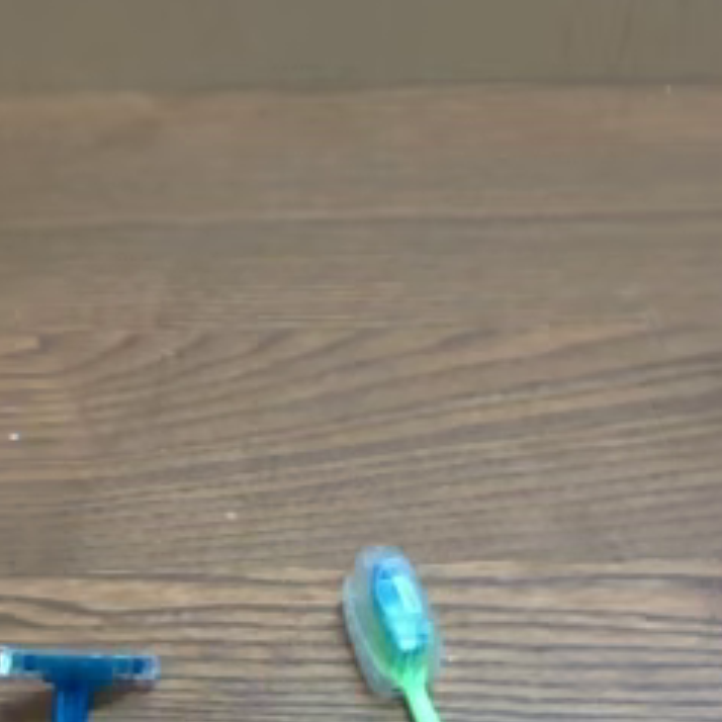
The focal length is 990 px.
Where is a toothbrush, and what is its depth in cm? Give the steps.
Pixel: (383, 599)
Opposite edges: (362, 670), (435, 649)
Span in pixels = √((435 − 362)² + (670 − 649)²) = 76 px
Actual span ≈ 2.0 cm
Depth = focal length × actual span ÷ span in pixels = 990 × 2.0 ÷ 76 = 26.1 cm
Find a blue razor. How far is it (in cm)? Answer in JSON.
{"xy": [80, 674], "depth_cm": 25.4}
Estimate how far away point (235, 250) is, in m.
0.453
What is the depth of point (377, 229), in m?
0.467
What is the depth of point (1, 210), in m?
0.489
